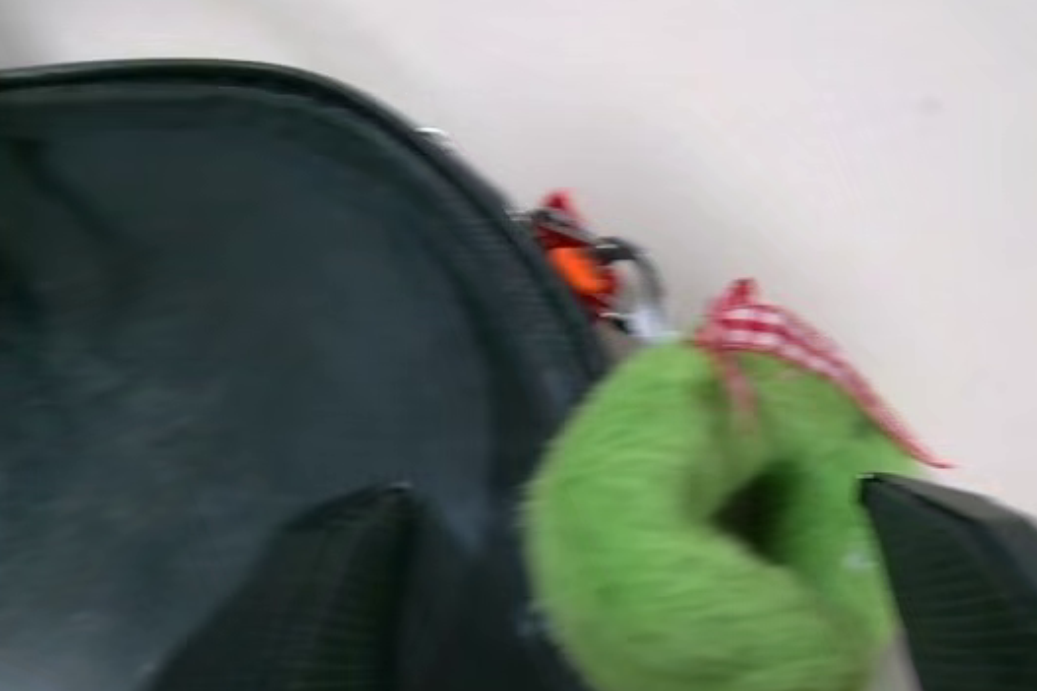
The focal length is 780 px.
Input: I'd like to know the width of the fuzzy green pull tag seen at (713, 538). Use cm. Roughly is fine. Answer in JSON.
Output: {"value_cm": 5}
